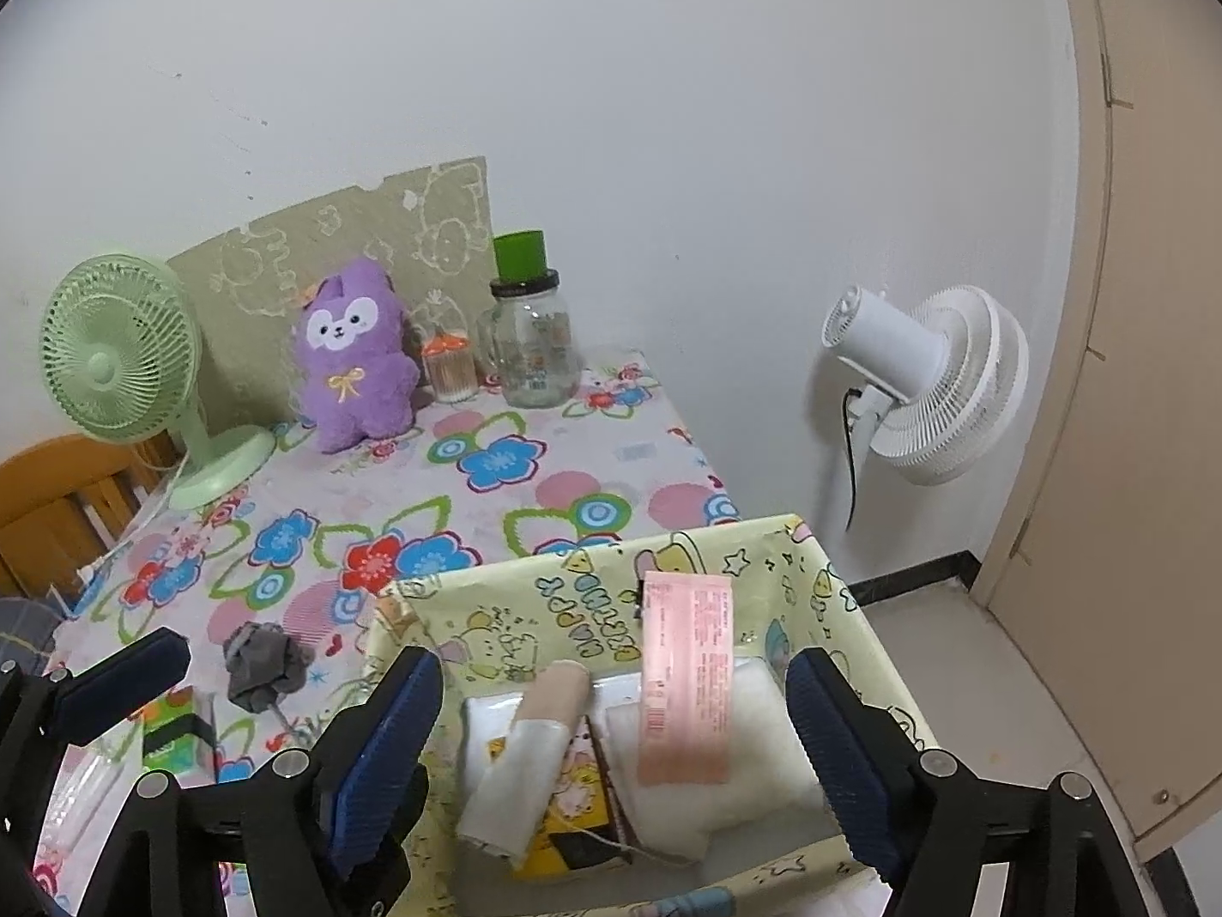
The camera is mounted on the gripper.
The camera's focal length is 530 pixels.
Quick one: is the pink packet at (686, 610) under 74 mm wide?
yes
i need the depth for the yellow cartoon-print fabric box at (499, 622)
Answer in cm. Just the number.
23.5
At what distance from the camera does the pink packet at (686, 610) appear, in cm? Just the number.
22.7
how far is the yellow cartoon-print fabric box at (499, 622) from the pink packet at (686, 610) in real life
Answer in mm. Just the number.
84
